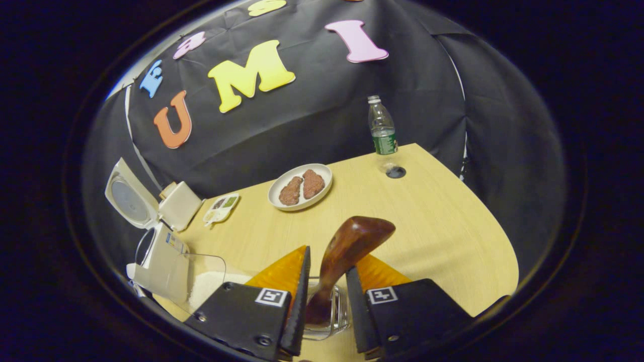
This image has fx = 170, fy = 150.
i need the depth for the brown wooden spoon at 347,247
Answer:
8.8 cm
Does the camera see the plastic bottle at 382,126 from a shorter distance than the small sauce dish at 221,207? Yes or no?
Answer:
yes
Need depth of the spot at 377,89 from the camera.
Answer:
51.2 cm
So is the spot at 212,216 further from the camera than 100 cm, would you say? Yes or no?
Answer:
no
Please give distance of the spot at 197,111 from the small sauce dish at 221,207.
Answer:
53.8 cm
